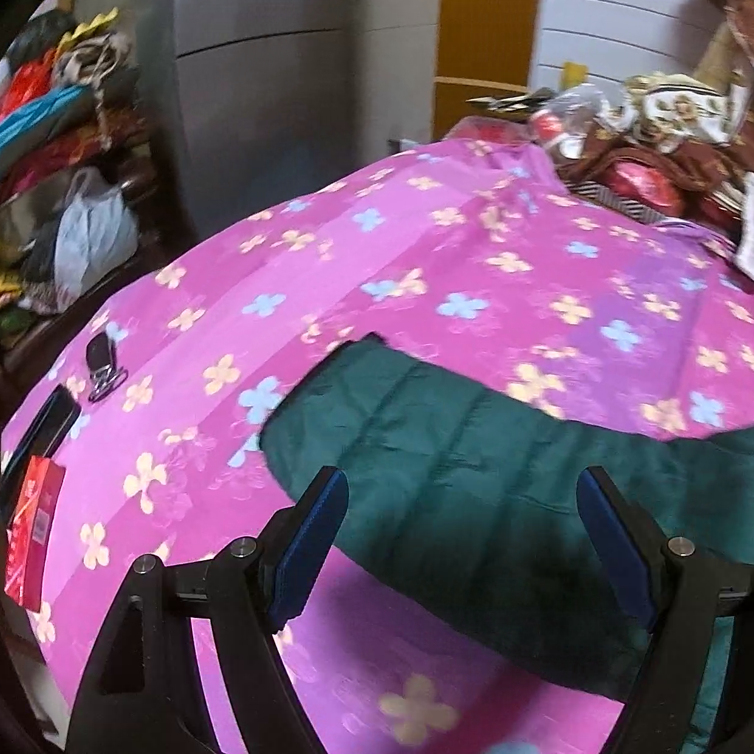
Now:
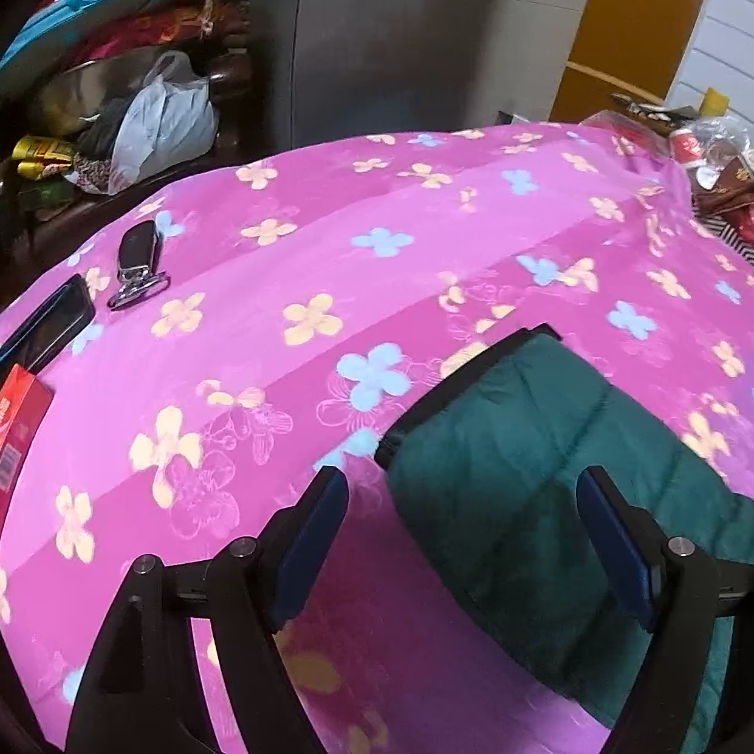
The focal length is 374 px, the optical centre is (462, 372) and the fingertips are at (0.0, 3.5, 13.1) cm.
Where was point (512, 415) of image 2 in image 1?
[332, 400]
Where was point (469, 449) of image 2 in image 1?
[303, 427]
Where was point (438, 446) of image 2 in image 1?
[285, 430]
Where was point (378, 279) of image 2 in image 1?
[262, 333]
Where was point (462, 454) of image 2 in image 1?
[301, 433]
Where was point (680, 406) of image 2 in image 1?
[507, 362]
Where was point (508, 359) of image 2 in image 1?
[331, 365]
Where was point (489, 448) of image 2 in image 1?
[318, 425]
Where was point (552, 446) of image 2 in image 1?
[361, 415]
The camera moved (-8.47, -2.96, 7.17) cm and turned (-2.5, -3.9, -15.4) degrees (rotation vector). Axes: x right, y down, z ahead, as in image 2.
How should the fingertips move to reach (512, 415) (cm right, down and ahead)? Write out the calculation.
In image 1: (332, 400)
Lens distortion: small
Corrected for the turn = (332, 400) rotated by (2.5, 3.9, 15.4) degrees = (359, 352)
Parallax in x = 359 - 512 = -153 px
Pixels from centre = 359 - 462 = -103 px
Depth = (focal length * move right - pixels from centre * move ahead) / parallax = (374 * (-8.47) - (-103) * 7.17) / (-153) = (-3167.78 - (-738.51)) / (-153) = -2429.27 / (-153) = 15.9 cm
Right of the camera = (x - centre x) * depth / focal length = (512 - 462) * 15.9 / 374 = 2.1 cm
Down from the camera = (y - centre y) * depth / focal length = (415 - 372) * 15.9 / 374 = 1.8 cm
From the fingertips = (right, down, depth) - fingertips = (2.1, 1.8, 15.9) - (0.0, 3.5, 13.1) = (2.1, -1.7, 2.8) cm
Between the fingers? no
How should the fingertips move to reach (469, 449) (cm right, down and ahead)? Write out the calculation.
In image 1: (303, 427)
Lens distortion: too large to triangulate
Depth by eye: about 13.8 cm
Right of the camera = (x - centre x) * depth / focal length = (469 - 462) * 13.8 / 374 = 0.3 cm
Down from the camera = (y - centre y) * depth / focal length = (449 - 372) * 13.8 / 374 = 2.8 cm
From the fingertips = (right, down, depth) - fingertips = (0.3, 2.8, 13.8) - (0.0, 3.5, 13.1) = (0.3, -0.7, 0.7) cm
Between the fingers? maybe
